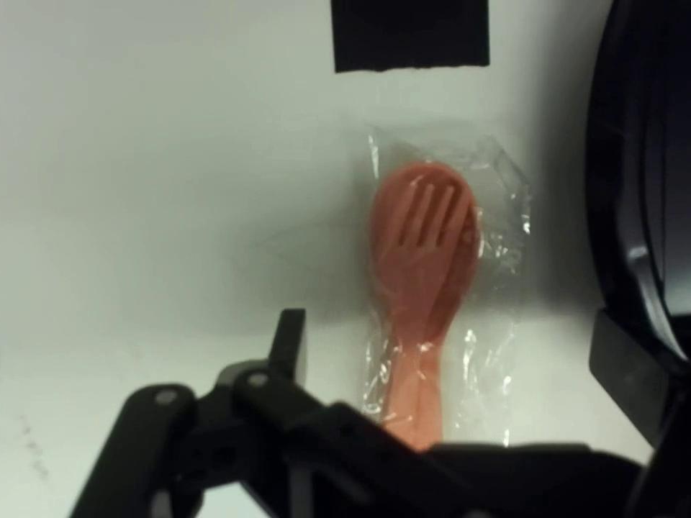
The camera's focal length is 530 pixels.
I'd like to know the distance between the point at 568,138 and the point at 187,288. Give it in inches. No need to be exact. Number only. 5
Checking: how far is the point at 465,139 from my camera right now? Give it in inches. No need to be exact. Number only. 7
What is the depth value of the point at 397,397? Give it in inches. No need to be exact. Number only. 7
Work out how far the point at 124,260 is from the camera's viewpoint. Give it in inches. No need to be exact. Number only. 7
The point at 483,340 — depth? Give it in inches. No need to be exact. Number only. 7
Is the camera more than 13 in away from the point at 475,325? No
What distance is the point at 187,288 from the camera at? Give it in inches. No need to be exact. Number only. 7
